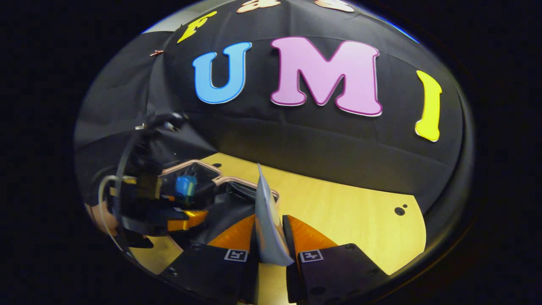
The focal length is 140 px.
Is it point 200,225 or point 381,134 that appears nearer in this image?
point 200,225

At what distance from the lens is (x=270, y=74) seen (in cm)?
36.7

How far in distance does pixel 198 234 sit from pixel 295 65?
61.7 cm

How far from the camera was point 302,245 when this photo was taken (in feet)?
0.246

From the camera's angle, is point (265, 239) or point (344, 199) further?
point (344, 199)

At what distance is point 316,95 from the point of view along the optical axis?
0.355 meters

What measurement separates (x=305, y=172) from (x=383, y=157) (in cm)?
33.3

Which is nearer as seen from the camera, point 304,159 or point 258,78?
point 258,78

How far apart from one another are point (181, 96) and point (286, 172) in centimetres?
70.7

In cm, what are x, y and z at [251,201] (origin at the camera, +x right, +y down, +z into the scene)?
(-6.5, 16.2, 40.2)

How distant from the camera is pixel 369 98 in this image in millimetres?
290

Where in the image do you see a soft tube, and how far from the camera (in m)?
(266, 224), 0.101 m

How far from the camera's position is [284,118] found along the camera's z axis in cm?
44.2

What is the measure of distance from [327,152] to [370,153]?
163mm

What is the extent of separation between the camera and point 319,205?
1.314 feet

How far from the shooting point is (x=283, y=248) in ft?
0.230

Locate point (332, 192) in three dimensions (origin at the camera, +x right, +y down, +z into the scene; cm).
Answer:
(22.9, 15.8, 45.4)

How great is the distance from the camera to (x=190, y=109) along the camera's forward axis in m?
0.566
